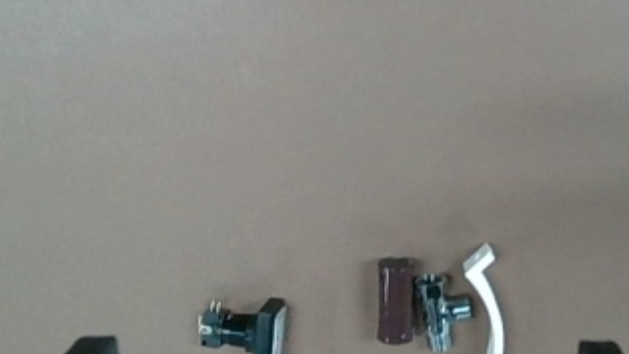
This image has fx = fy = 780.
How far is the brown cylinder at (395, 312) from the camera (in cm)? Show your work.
True span ≈ 6.5 cm
Edges: (395, 345), (397, 259)
Span in the image = sqrt((397 - 395)^2 + (345 - 259)^2) = 86 px
Distance from the camera = focal length * true span / span in the image = 780 * 6.5 / 86 = 59.0 cm
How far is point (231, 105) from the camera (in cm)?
59.6
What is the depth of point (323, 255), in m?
0.61
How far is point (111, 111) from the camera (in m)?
0.59
